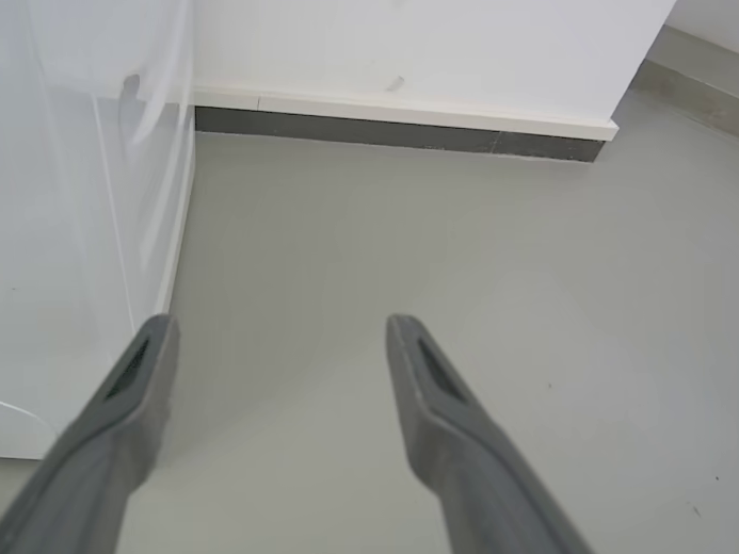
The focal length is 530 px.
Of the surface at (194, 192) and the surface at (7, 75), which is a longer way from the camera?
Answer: surface at (194, 192)
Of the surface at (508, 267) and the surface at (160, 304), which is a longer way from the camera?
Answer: surface at (508, 267)
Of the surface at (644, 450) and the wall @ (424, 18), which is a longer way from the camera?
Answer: wall @ (424, 18)
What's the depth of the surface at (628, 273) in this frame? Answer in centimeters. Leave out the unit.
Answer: 81.0
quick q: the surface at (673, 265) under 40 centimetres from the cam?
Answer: nope
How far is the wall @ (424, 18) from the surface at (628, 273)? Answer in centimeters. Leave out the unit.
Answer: 46.3
